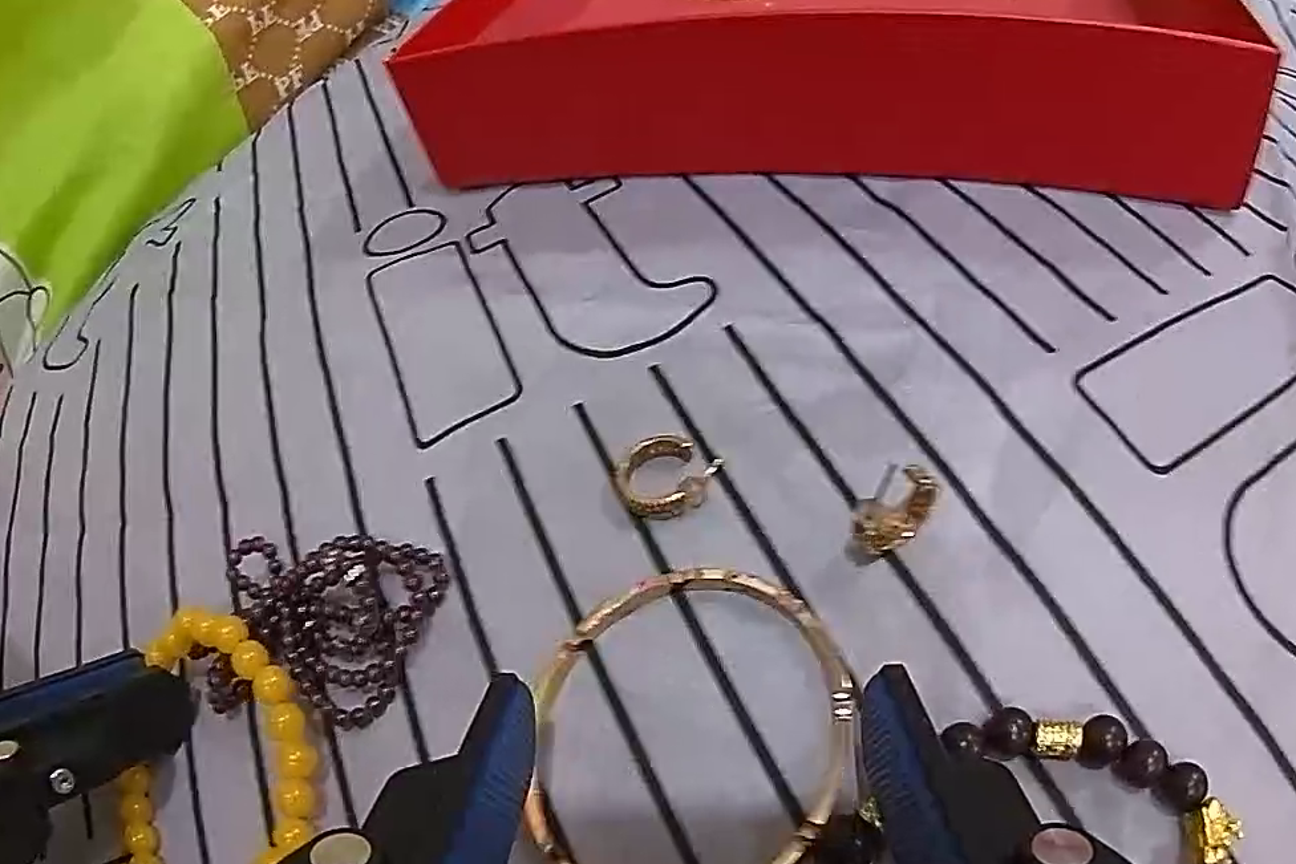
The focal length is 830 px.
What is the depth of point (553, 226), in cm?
21.8
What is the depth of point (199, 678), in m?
0.156
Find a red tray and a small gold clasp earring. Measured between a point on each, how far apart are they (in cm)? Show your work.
Red tray: pixel (571, 63), depth ~ 19.2 cm
Small gold clasp earring: pixel (881, 524), depth ~ 14.4 cm
Difference across the image ~ 13.5 cm
Depth difference = 19.2 - 14.4 = 4.8 cm
Straight-line distance = sqrt(difference across the image**2 + depth difference**2) = sqrt(13.5**2 + 4.8**2) = 14.3 cm
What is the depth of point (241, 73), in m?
0.310
